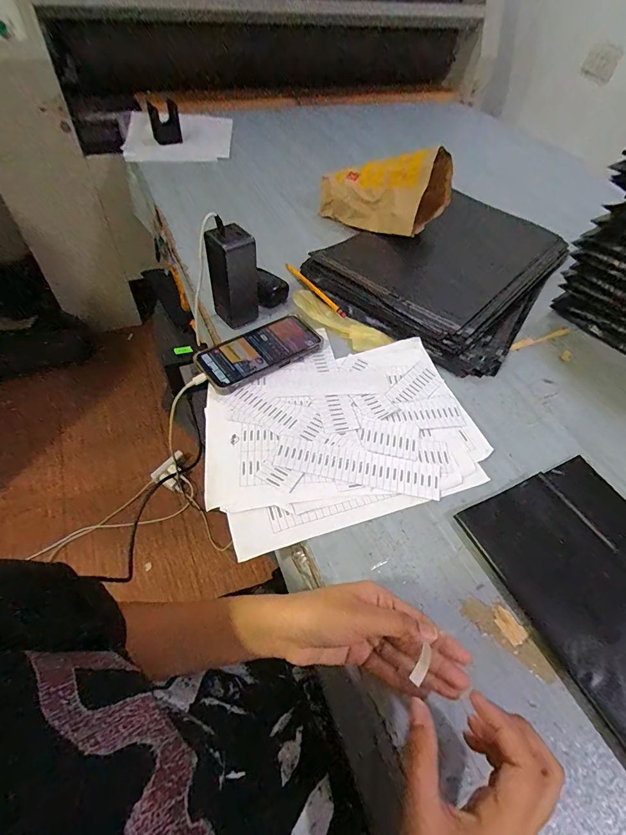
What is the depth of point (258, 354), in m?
0.528
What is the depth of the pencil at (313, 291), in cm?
62.5
